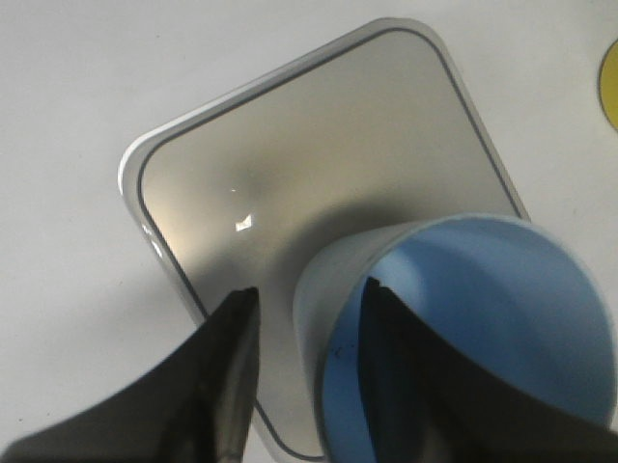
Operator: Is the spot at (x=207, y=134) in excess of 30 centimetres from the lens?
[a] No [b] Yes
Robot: [a]
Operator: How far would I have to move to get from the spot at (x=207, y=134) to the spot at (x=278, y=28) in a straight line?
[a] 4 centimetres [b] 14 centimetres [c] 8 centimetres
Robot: [c]
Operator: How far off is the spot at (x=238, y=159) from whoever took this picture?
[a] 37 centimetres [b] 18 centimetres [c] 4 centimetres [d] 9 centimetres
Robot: [b]
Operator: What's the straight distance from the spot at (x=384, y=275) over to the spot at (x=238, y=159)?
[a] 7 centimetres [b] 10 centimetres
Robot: [a]
